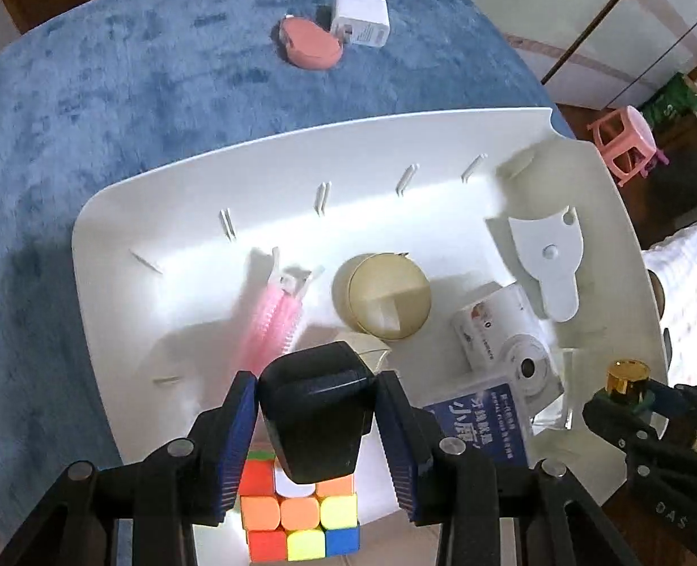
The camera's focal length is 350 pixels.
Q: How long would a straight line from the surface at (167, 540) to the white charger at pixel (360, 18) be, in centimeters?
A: Around 34.6 centimeters
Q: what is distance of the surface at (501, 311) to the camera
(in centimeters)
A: Around 20.9 centimeters
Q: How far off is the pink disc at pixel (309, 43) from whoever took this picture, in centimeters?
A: Around 23.9 centimeters
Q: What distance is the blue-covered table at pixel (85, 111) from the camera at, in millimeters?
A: Around 202 millimeters
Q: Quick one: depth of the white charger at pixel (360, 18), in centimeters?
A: Around 24.2 centimeters
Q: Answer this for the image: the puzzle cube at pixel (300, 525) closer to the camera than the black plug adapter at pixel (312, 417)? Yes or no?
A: No
